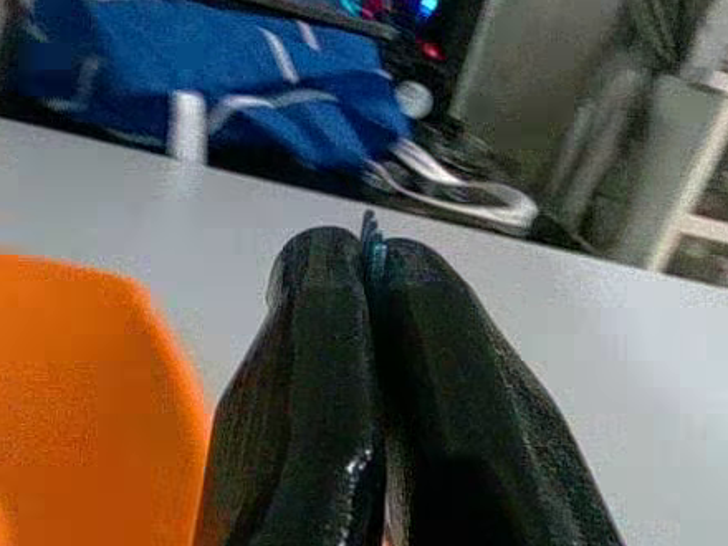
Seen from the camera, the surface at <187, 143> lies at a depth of 22.0 inches.
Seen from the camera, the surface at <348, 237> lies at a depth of 3.7 inches.
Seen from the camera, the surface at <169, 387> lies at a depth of 8.0 inches.
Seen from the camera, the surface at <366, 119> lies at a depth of 26.2 inches.
